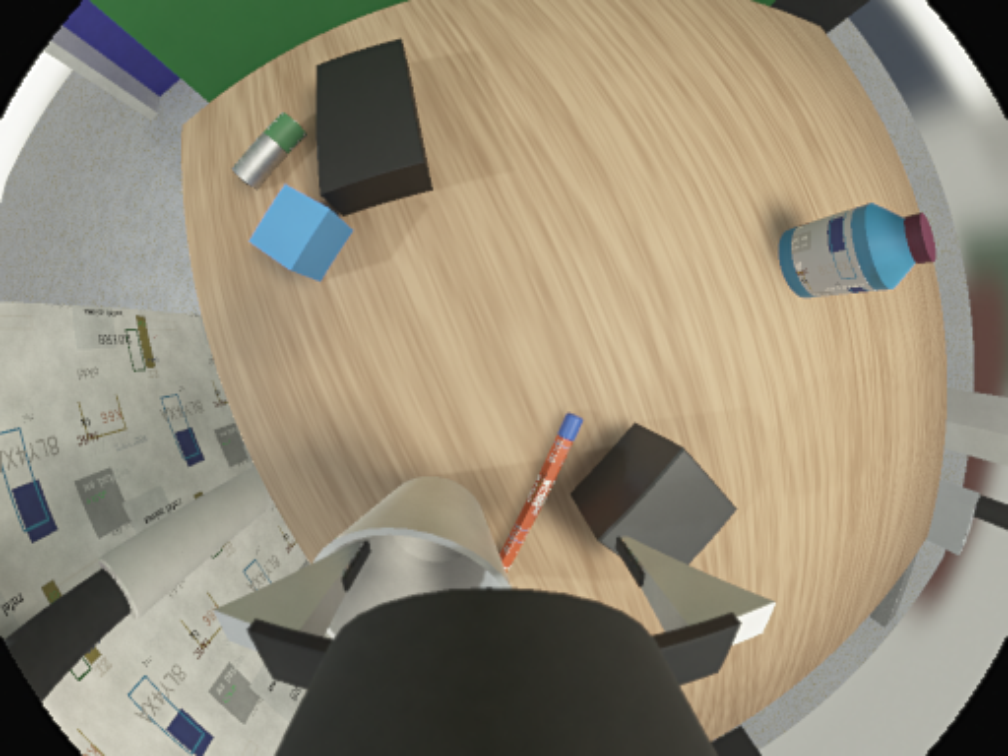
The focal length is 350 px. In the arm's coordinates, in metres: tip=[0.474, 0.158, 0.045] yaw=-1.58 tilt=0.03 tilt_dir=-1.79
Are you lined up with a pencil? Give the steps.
Pencil: pixel (540, 489)
Going straight down, the gripper lands at: (488, 478)
Error right in the picture ≈ 0.029 m
Error up in the picture ≈ -0.005 m
Picture right, in the arm's axes = (cos(yaw), sin(yaw)) = (cos(-1.58), sin(-1.58)) = (-0.009, -1.000)
Picture up, in the arm's axes = (-sin(yaw), cos(yaw)) = (1.000, -0.009)
Move = error right · picture right + error up · picture up = 0.029 · (-0.009, -1.000) + (-0.005) · (1.000, -0.009) = (-0.005, -0.029) m
Target = tip + move = (0.474, 0.158) + (-0.005, -0.029) = (0.469, 0.129) m
Distance to move = √((-0.005)² + (-0.029)²) = 0.029 m
Lined up (within 0.02 m)? 0.029 ≥ 0.02, so no
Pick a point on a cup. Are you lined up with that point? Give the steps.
Cup: pixel (416, 558)
Going straight down, the gripper lands at: (488, 478)
Error right in the picture ≈ -0.047 m
Error up in the picture ≈ -0.055 m
Picture right, in the arm's axes = (cos(yaw), sin(yaw)) = (cos(-1.58), sin(-1.58)) = (-0.009, -1.000)
Picture up, in the arm's axes = (-sin(yaw), cos(yaw)) = (1.000, -0.009)
Move = error right · picture right + error up · picture up = -0.047 · (-0.009, -1.000) + (-0.055) · (1.000, -0.009) = (-0.055, 0.047) m
Target = tip + move = (0.474, 0.158) + (-0.055, 0.047) = (0.419, 0.205) m
Distance to move = √((-0.055)² + 0.047²) = 0.072 m
Lined up (within 0.02 m)? 0.072 ≥ 0.02, so no
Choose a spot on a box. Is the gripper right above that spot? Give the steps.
Box: pixel (369, 130)
Going straight down, the gripper lands at: (488, 478)
Error right in the picture ≈ -0.063 m
Error up in the picture ≈ 0.193 m
Picture right, in the arm's axes = (cos(yaw), sin(yaw)) = (cos(-1.58), sin(-1.58)) = (-0.009, -1.000)
Picture up, in the arm's axes = (-sin(yaw), cos(yaw)) = (1.000, -0.009)
Move = error right · picture right + error up · picture up = -0.063 · (-0.009, -1.000) + 0.193 · (1.000, -0.009) = (0.194, 0.061) m
Target = tip + move = (0.474, 0.158) + (0.194, 0.061) = (0.668, 0.219) m
Distance to move = √(0.194² + 0.061²) = 0.203 m
Lined up (within 0.02 m)? 0.203 ≥ 0.02, so no
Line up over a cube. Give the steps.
Cube: pixel (652, 497)
Going straight down, the gripper lands at: (488, 478)
Error right in the picture ≈ 0.075 m
Error up in the picture ≈ 0.008 m (measured in the arm's xy plane; from this camera angle, the point appears below the landing spot)
Picture right, in the arm's axes = (cos(yaw), sin(yaw)) = (cos(-1.58), sin(-1.58)) = (-0.009, -1.000)
Picture up, in the arm's axes = (-sin(yaw), cos(yaw)) = (1.000, -0.009)
Move = error right · picture right + error up · picture up = 0.075 · (-0.009, -1.000) + 0.008 · (1.000, -0.009) = (0.007, -0.075) m
Target = tip + move = (0.474, 0.158) + (0.007, -0.075) = (0.481, 0.083) m
Distance to move = √(0.007² + (-0.075)²) = 0.075 m
Lined up already (within 0.02 m)? 0.075 ≥ 0.02, so no
